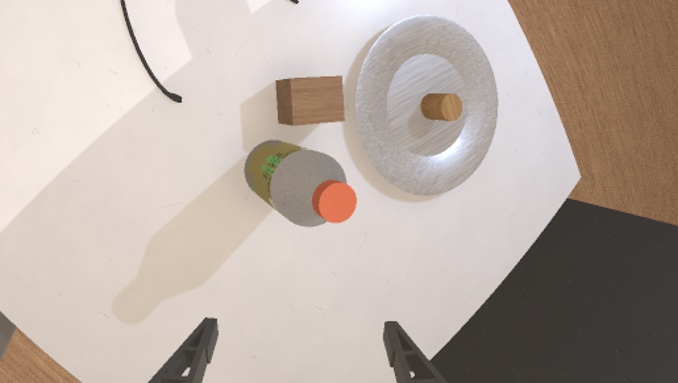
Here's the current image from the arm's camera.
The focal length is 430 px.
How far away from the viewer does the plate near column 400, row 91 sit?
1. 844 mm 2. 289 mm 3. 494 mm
3
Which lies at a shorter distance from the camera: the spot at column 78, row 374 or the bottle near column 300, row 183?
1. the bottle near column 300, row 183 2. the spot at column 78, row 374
1
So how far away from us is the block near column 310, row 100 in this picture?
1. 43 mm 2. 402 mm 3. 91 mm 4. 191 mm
2
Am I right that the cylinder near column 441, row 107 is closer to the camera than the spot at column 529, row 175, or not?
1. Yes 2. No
1
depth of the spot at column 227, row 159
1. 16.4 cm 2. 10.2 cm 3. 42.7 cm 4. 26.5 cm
3
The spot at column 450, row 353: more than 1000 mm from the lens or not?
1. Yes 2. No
2
